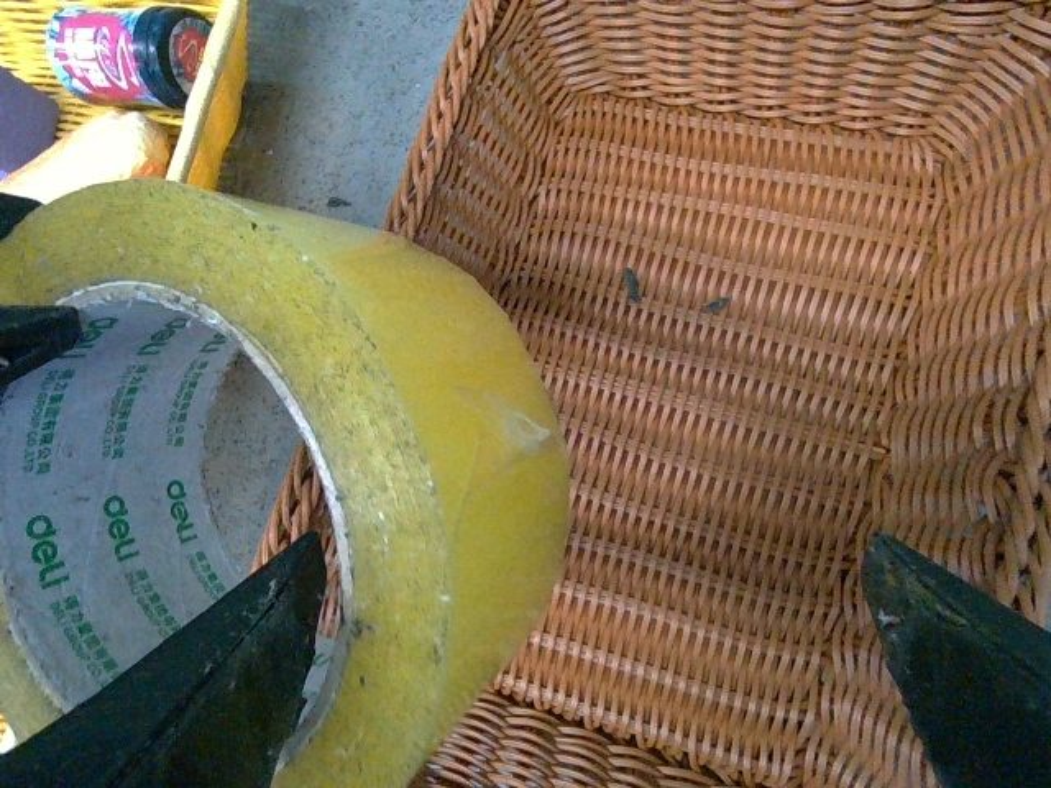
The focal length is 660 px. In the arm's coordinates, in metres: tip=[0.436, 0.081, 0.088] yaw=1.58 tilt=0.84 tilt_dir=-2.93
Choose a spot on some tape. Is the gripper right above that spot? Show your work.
Tape: at (413, 427)
Spot straight below the gripper: (635, 582)
Gap right in the image ≈ -0.017 m
Gap up in the image ≈ 0.013 m
Image right, in the arm's axes = (cos(yaw), sin(yaw)) = (cos(1.58), sin(1.58)) = (-0.009, 1.000)
Image up, in the arm's axes = (-sin(yaw), cos(yaw)) = (-1.000, -0.009)
Move = gap right × image right + gap up × image up = -0.017 × (-0.009, 1.000) + 0.013 × (-1.000, -0.009) = (-0.013, -0.017) m
Goal = tip + move = (0.436, 0.081) + (-0.013, -0.017) = (0.423, 0.064) m
Length of the move = √((-0.013)² + (-0.017)²) = 0.021 m
Lined up (within 0.02 m)? 0.021 ≥ 0.02, so no
